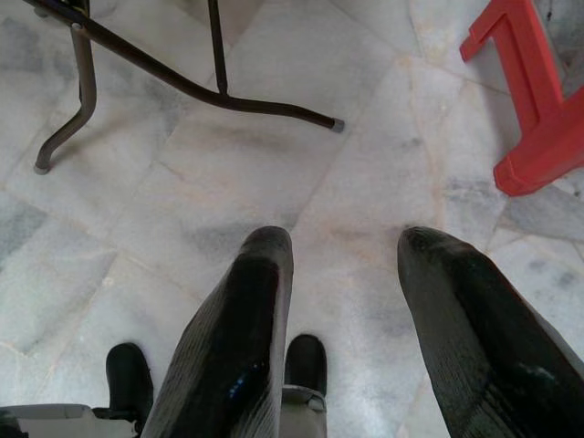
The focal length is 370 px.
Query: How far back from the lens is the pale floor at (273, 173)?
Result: 72.8 centimetres
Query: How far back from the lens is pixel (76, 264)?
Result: 71.9 centimetres
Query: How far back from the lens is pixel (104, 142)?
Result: 78.0 centimetres
